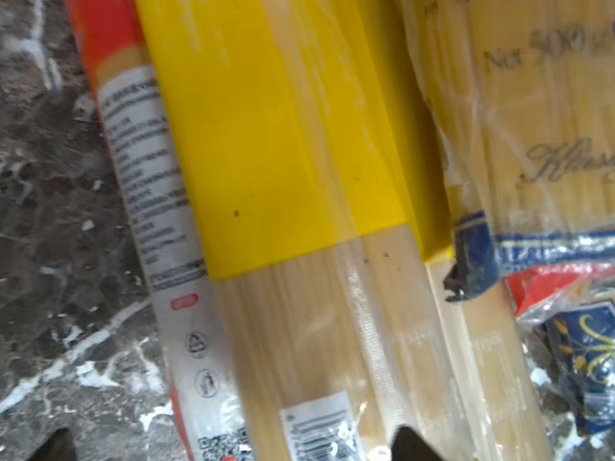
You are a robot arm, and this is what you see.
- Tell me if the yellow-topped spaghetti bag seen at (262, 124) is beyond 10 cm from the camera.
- Yep
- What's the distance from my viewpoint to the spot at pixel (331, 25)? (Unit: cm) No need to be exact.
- 16 cm
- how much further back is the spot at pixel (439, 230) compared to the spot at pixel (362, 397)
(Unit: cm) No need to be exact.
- 4 cm
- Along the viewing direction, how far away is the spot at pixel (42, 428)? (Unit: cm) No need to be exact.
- 18 cm
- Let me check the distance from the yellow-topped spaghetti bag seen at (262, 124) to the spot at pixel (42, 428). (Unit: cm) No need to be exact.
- 17 cm
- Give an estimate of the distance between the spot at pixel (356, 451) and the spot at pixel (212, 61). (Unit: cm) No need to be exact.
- 14 cm
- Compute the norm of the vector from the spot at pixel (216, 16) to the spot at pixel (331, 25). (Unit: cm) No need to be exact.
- 5 cm
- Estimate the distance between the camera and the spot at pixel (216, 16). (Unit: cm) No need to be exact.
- 15 cm
